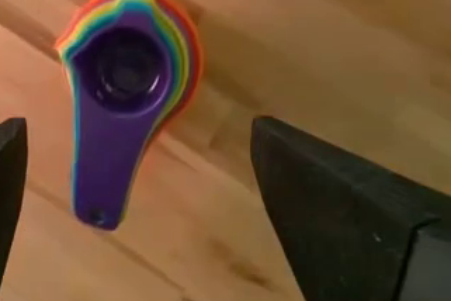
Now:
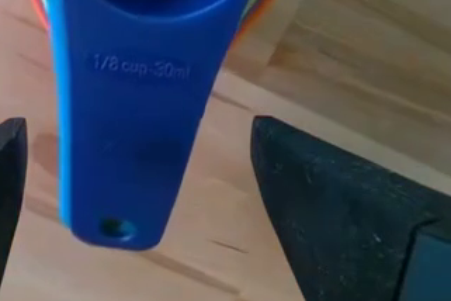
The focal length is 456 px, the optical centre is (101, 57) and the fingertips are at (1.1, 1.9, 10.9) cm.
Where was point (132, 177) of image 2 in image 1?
[104, 186]
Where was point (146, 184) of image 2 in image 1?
[111, 191]
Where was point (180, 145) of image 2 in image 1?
[125, 172]
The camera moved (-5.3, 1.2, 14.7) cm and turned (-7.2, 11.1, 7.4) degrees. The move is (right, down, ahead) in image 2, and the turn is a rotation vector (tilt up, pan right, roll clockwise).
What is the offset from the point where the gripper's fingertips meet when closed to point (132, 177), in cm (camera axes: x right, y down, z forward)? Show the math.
In image 1: (104, 186)
Lens distortion: small
With the camera's turn undone = (104, 186) rotated by (7.2, -11.1, -7.4) degrees = (29, 132)
Parallax in x = 29 - 132 = -103 px
Pixels from centre = 29 - 101 = -72 px
Depth = (focal length * move right - pixels from centre * move ahead) / parallax = (456 * (-5.3) - (-72) * 14.7) / (-103) = (-2416.8 - (-1058.4)) / (-103) = -1358.4 / (-103) = 13.2 cm
Right of the camera = (x - centre x) * depth / focal length = (132 - 101) * 13.2 / 456 = 0.9 cm
Down from the camera = (y - centre y) * depth / focal length = (177 - 57) * 13.2 / 456 = 3.5 cm
From the fingertips = (right, down, depth) - fingertips = (0.9, 3.5, 13.2) - (1.1, 1.9, 10.9) = (-0.2, 1.6, 2.3) cm
Would closing now pinch that exact spot? no
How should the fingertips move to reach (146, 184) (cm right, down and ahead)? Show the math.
In image 1: (111, 191)
Lens distortion: small
With the camera's turn undone = (111, 191) rotated by (7.2, -11.1, -7.4) degrees = (36, 135)
Parallax in x = 36 - 146 = -110 px
Pixels from centre = 36 - 101 = -65 px
Depth = (focal length * move right - pixels from centre * move ahead) / parallax = (456 * (-5.3) - (-65) * 14.7) / (-110) = (-2416.8 - (-955.5)) / (-110) = -1461.3 / (-110) = 13.3 cm
Right of the camera = (x - centre x) * depth / focal length = (146 - 101) * 13.3 / 456 = 1.3 cm
Down from the camera = (y - centre y) * depth / focal length = (184 - 57) * 13.3 / 456 = 3.7 cm
From the fingertips = (right, down, depth) - fingertips = (1.3, 3.7, 13.3) - (1.1, 1.9, 10.9) = (0.2, 1.8, 2.4) cm
Would closing now pinch that exact spot? no
